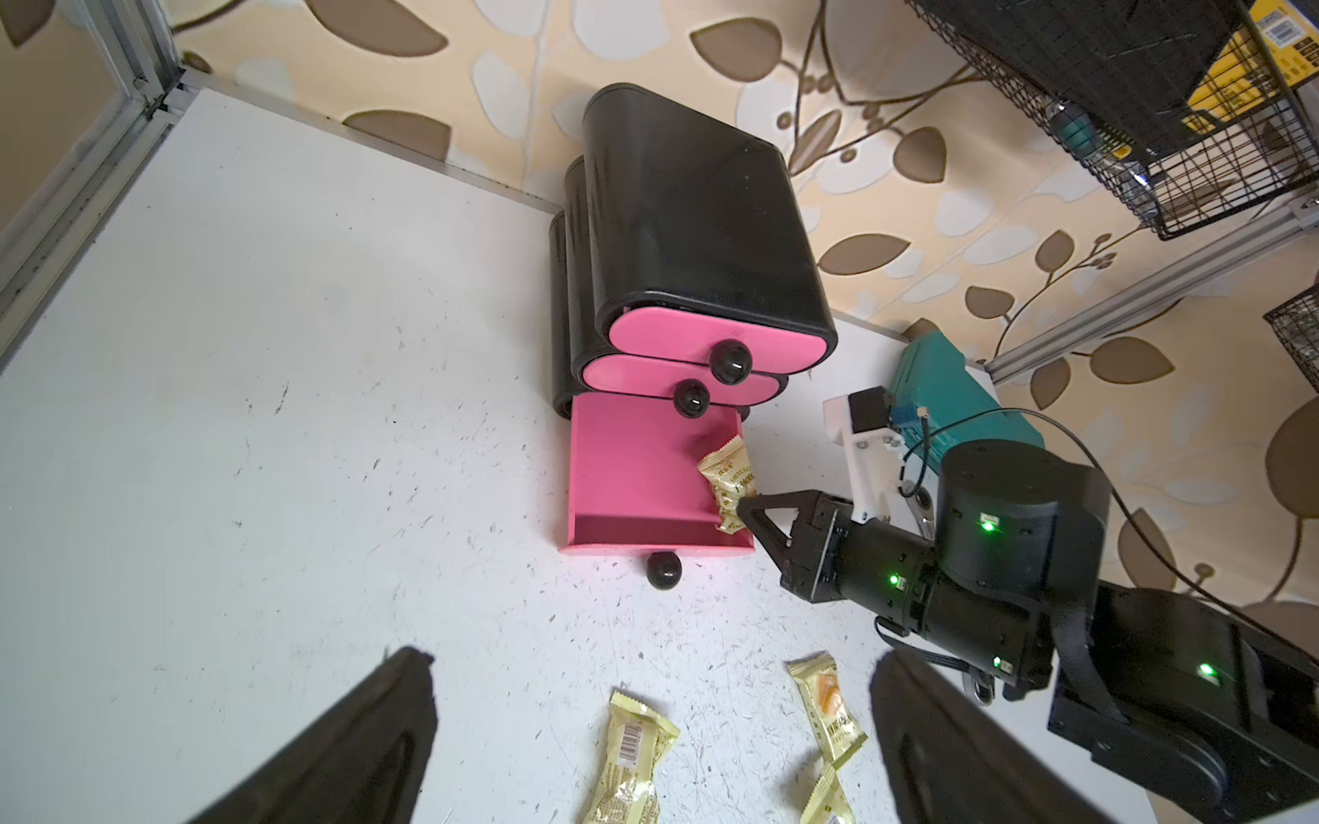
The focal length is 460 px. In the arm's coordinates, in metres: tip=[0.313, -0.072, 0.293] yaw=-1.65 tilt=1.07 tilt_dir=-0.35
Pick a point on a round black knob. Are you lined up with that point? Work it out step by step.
Round black knob: at (730, 356)
Going straight down, the gripper lands at: (476, 691)
Offset right in the image ≈ 0.115 m
Offset up in the image ≈ 0.194 m
Image right, in the arm's axes = (cos(yaw), sin(yaw)) = (cos(-1.65), sin(-1.65)) = (-0.079, -0.997)
Image up, in the arm's axes = (-sin(yaw), cos(yaw)) = (0.997, -0.079)
Move = offset right × image right + offset up × image up = 0.115 × (-0.079, -0.997) + 0.194 × (0.997, -0.079) = (0.184, -0.130) m
Target = tip + move = (0.313, -0.072) + (0.184, -0.130) = (0.497, -0.202) m
Length of the move = √(0.184² + (-0.130)²) = 0.225 m
Lined up (within 0.02 m)? 0.225 ≥ 0.02, so no
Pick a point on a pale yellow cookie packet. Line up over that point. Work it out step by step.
Pale yellow cookie packet: at (840, 736)
Going straight down, the gripper lands at: (476, 691)
Offset right in the image ≈ 0.317 m
Offset up in the image ≈ -0.031 m
Image right, in the arm's axes = (cos(yaw), sin(yaw)) = (cos(-1.65), sin(-1.65)) = (-0.079, -0.997)
Image up, in the arm's axes = (-sin(yaw), cos(yaw)) = (0.997, -0.079)
Move = offset right × image right + offset up × image up = 0.317 × (-0.079, -0.997) + (-0.031) × (0.997, -0.079) = (-0.056, -0.314) m
Target = tip + move = (0.313, -0.072) + (-0.056, -0.314) = (0.257, -0.386) m
Length of the move = √((-0.056)² + (-0.314)²) = 0.319 m
Lined up before the move (within 0.02 m)? 0.319 ≥ 0.02, so no
